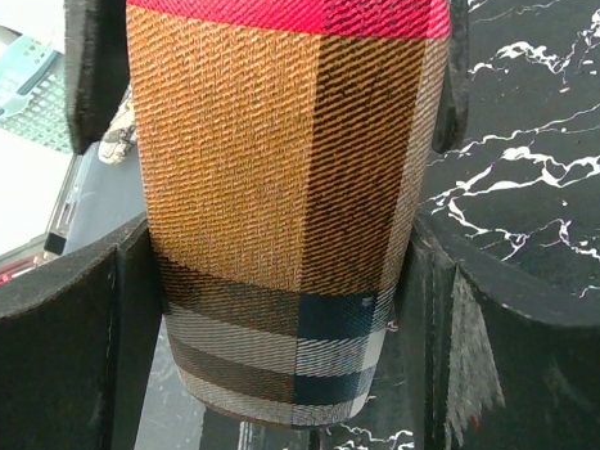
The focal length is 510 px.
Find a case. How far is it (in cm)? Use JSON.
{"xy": [284, 124], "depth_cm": 9.1}
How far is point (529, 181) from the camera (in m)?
0.377
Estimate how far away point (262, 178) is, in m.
0.097
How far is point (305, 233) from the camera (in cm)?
10.2
